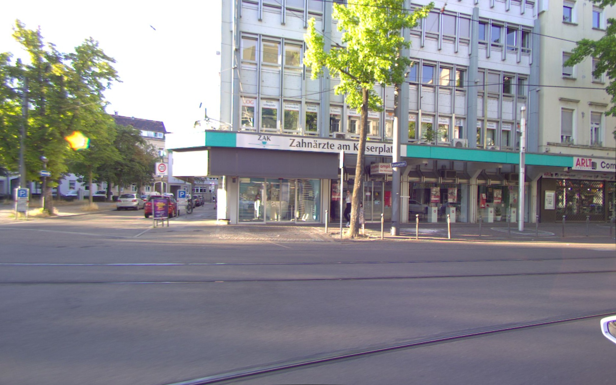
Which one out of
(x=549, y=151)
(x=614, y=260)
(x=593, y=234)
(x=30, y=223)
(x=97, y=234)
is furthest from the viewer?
(x=549, y=151)

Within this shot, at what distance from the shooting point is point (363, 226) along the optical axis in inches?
560

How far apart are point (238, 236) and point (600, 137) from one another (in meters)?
25.5

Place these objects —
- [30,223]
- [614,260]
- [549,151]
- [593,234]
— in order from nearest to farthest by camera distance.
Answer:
1. [614,260]
2. [30,223]
3. [593,234]
4. [549,151]

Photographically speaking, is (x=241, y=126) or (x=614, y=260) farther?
(x=241, y=126)

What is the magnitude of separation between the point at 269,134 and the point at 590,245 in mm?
12192

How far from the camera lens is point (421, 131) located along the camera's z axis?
58.7 feet

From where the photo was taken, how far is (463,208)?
1944cm

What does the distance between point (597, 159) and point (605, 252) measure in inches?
560

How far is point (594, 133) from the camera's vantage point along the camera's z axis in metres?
22.0

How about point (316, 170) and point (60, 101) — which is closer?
point (316, 170)

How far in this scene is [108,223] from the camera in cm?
1411

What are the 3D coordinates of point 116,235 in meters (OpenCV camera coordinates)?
(-6.53, 1.32, 10.67)

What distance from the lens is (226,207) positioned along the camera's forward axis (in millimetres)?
15242

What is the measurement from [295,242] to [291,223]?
482cm

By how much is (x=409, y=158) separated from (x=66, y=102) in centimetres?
2023

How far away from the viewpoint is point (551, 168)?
1916 cm

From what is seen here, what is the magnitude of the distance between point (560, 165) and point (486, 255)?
14687 mm

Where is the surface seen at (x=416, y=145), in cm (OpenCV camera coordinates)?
(516, -229, 1538)

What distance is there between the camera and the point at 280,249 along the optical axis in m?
8.53

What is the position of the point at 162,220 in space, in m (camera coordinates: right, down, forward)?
(-7.20, 1.20, 15.42)

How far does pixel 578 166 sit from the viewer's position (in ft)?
61.6

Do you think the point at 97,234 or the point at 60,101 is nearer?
the point at 97,234
